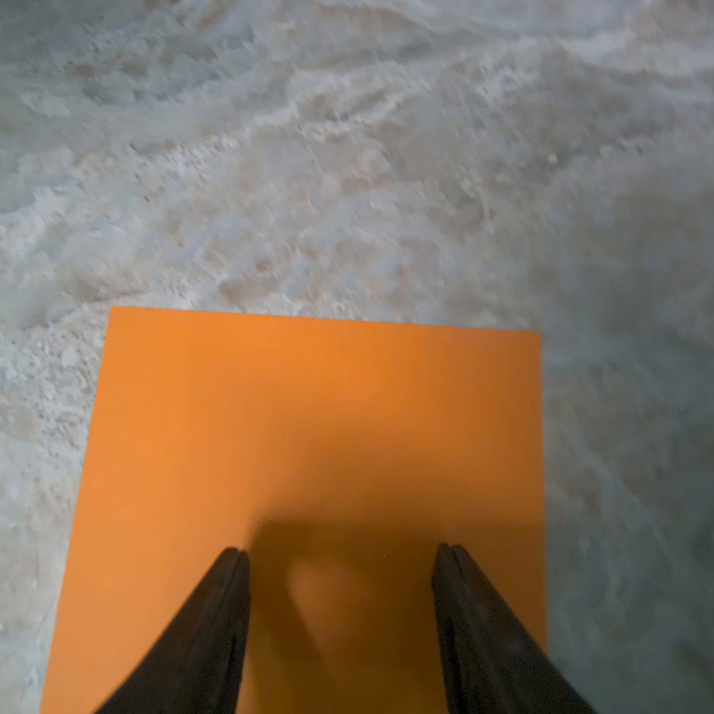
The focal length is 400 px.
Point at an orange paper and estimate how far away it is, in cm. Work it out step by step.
Location: (309, 402)
Edge pixels: (75, 510), (544, 510)
Apparent size = 544 − 75 = 469 px
Physical size ≈ 11.9 cm
Distance = focal length × physical size / apparent size = 400 × 11.9 / 469 = 10.1 cm
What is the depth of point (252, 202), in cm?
12.0
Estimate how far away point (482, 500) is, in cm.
10.0
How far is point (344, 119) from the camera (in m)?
0.125
